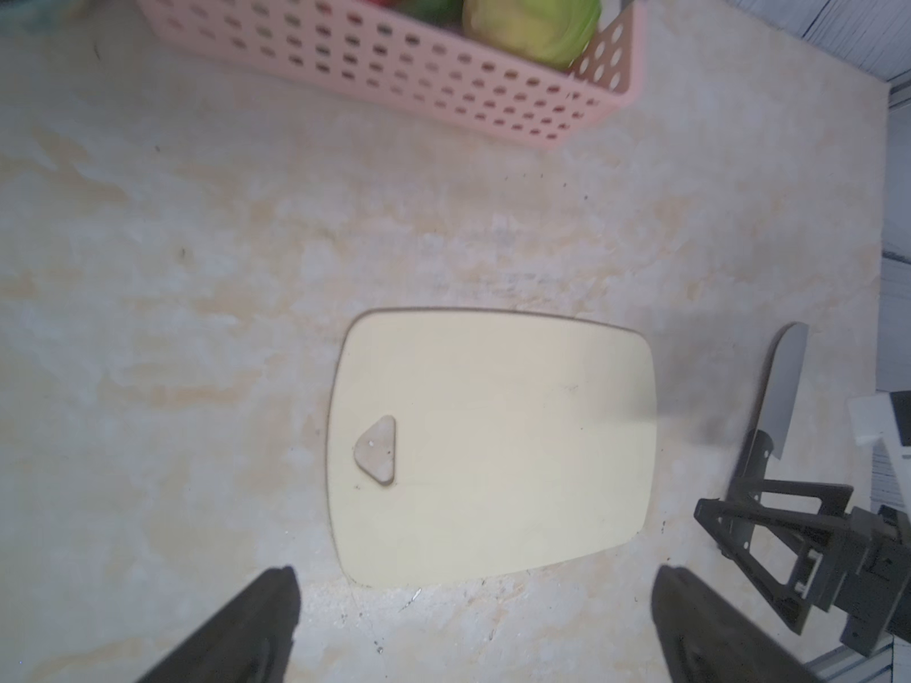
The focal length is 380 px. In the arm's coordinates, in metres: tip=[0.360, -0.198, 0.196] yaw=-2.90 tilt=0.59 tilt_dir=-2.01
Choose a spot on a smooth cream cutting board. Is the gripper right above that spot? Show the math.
Smooth cream cutting board: pixel (517, 399)
Spot straight below the gripper: (355, 425)
Error right in the image ≈ 0.127 m
Error up in the image ≈ 0.010 m
Image right, in the arm's axes = (cos(yaw), sin(yaw)) = (cos(-2.90), sin(-2.90)) = (-0.971, -0.239)
Image up, in the arm's axes = (-sin(yaw), cos(yaw)) = (0.239, -0.971)
Move = error right × image right + error up × image up = 0.127 × (-0.971, -0.239) + 0.010 × (0.239, -0.971) = (-0.121, -0.040) m
New position = tip + move = (0.360, -0.198) + (-0.121, -0.040) = (0.239, -0.238) m
Distance to move = √((-0.121)² + (-0.040)²) = 0.127 m
Lined up (within 0.02 m)? 0.127 ≥ 0.02, so no
